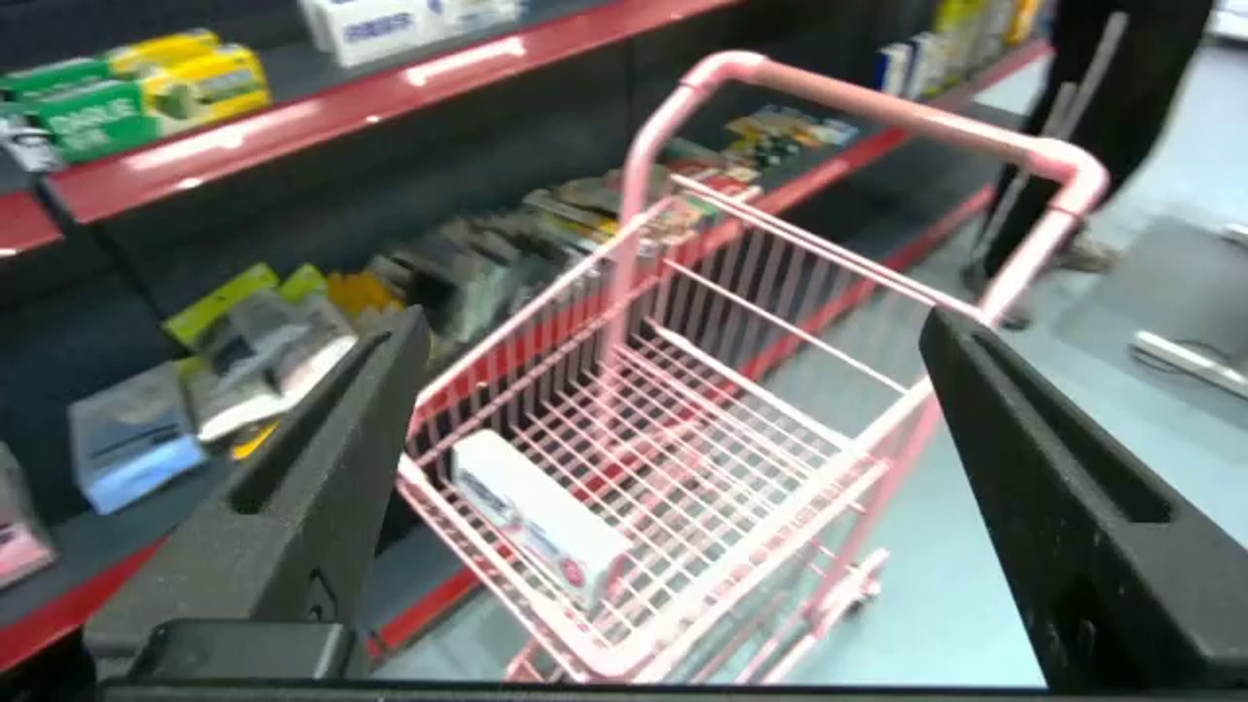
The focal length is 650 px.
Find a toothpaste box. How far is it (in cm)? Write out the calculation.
Location: (570, 543)
Endpoints: (511, 540), (560, 487)
Size in pixels = sqrt((560 - 511)^2 + (540 - 487)^2) = 72 px
Real size ≈ 7.1 cm
Depth = focal length * real size / size in pixels = 650 * 7.1 / 72 = 64.1 cm
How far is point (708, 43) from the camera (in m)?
1.257
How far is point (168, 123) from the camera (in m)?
0.553
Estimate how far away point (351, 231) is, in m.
1.030
